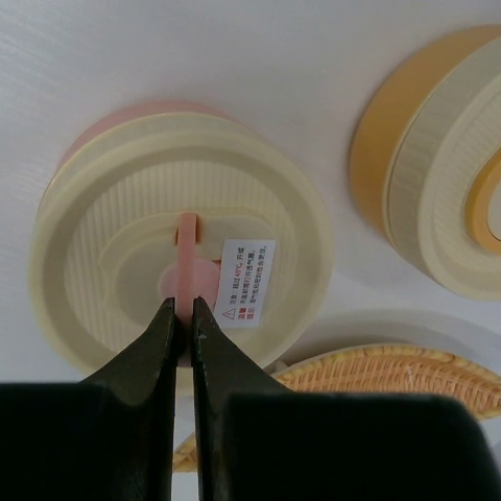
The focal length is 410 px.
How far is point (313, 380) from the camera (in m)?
0.293
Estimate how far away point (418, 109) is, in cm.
16.8
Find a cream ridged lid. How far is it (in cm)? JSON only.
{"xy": [467, 135], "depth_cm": 15.5}
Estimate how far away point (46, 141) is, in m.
0.183
